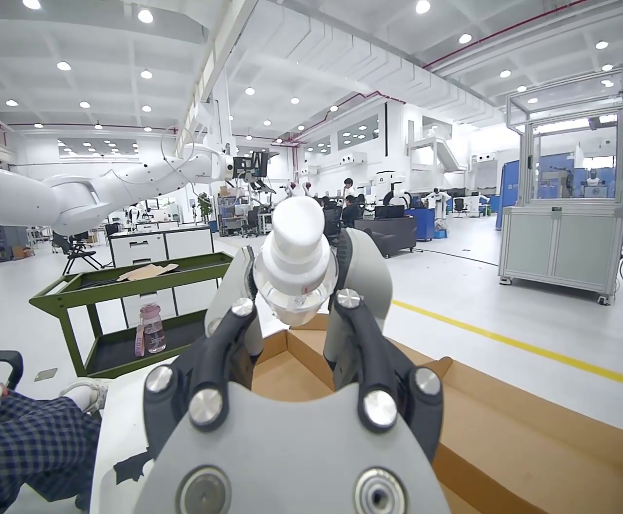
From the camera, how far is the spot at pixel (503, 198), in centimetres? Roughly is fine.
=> 580 centimetres
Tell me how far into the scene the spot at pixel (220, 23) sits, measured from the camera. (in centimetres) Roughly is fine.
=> 318 centimetres
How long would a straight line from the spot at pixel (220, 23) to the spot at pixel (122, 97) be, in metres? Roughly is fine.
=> 4.08 metres
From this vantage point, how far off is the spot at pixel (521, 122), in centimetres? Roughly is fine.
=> 227 centimetres
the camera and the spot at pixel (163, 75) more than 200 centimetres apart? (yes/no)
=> yes
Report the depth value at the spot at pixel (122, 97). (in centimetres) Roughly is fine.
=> 555 centimetres
